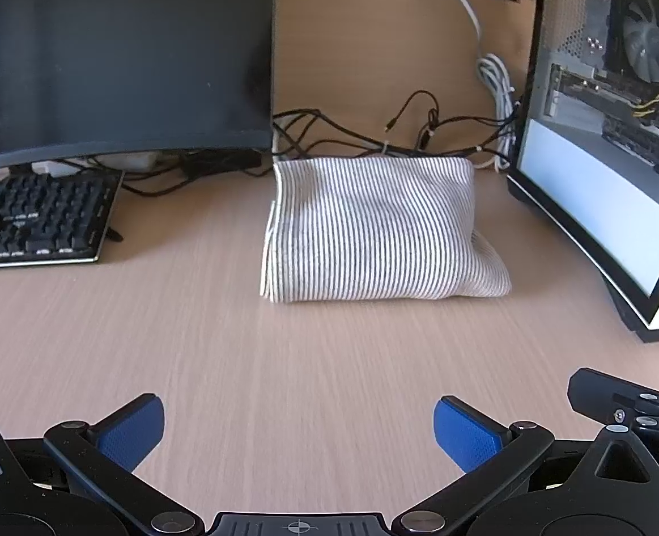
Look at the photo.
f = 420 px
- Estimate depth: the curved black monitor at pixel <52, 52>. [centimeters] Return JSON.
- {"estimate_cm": 33.2}
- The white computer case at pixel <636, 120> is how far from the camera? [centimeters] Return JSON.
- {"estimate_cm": 33.1}
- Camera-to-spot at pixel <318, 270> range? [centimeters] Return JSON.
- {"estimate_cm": 31.6}
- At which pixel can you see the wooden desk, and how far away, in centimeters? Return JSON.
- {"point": [238, 352], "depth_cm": 29.5}
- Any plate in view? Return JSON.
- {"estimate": false}
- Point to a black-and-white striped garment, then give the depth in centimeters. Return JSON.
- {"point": [375, 231], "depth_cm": 32.6}
